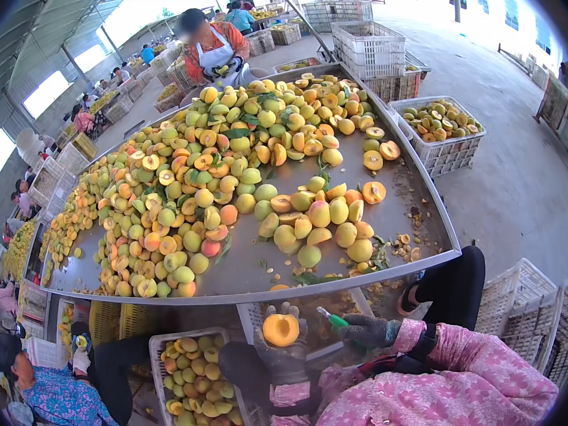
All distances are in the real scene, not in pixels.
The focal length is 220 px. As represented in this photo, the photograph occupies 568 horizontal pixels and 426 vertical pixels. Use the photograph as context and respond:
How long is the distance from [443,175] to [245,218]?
111.6 centimetres

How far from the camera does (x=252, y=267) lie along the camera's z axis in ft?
1.83

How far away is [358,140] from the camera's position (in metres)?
0.72

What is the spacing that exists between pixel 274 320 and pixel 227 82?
4.603 feet

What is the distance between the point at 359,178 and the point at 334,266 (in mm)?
284

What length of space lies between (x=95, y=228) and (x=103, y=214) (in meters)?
0.29

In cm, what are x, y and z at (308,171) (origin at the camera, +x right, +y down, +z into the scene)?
(8.2, -14.0, 72.1)

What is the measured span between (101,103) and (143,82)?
102.5 centimetres

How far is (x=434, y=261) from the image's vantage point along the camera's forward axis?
0.41 meters

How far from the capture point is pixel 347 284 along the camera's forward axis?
1.407ft

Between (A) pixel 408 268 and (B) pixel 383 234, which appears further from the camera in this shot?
(B) pixel 383 234

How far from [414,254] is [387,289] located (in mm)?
399

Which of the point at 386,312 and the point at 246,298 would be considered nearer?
the point at 246,298

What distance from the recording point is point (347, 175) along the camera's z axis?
64.1 cm

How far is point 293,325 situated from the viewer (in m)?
0.39

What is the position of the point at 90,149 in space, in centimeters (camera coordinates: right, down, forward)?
(-325.6, -112.0, 251.0)

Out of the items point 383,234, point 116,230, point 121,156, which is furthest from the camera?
point 121,156

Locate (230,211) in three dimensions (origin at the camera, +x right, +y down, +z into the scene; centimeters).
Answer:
(-15.9, -0.4, 63.4)

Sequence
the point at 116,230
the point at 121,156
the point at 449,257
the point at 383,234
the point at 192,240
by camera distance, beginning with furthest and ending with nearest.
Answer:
the point at 121,156 > the point at 116,230 > the point at 192,240 > the point at 383,234 > the point at 449,257

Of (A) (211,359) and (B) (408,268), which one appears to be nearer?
(B) (408,268)

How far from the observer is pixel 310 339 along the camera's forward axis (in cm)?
58.9

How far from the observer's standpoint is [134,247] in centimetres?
61.6

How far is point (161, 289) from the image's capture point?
22.04 inches
